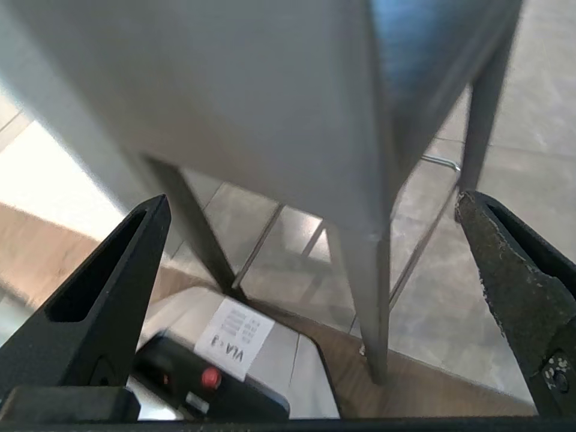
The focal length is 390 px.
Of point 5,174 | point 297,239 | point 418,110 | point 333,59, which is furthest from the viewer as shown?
point 5,174

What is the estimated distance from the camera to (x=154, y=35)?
0.904 feet

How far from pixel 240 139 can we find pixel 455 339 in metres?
0.67

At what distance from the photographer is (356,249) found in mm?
371

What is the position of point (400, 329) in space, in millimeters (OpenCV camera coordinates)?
(239, 239, 813)

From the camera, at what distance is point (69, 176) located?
1357 millimetres

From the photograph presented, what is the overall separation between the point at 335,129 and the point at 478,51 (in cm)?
28.1

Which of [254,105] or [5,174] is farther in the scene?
[5,174]

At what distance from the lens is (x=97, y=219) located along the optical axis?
47.60 inches

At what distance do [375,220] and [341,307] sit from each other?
1.948 ft

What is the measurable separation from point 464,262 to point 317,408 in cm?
51.9

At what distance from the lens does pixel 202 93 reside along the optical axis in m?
0.30

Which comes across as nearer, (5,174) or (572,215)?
(572,215)

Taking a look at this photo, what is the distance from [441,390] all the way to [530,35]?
47.39 inches

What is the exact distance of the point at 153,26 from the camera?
266 mm

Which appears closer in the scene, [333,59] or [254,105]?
[333,59]

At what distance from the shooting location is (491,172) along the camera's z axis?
3.267 feet

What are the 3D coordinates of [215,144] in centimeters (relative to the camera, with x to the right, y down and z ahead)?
(-6.7, -6.6, 35.7)

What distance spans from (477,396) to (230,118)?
708 mm

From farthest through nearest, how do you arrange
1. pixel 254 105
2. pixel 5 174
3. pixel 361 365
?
pixel 5 174
pixel 361 365
pixel 254 105

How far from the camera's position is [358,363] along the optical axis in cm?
79.7

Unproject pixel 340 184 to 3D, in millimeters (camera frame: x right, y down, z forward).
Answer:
(40, -24, 292)

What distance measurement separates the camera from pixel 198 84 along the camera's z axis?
11.56 inches
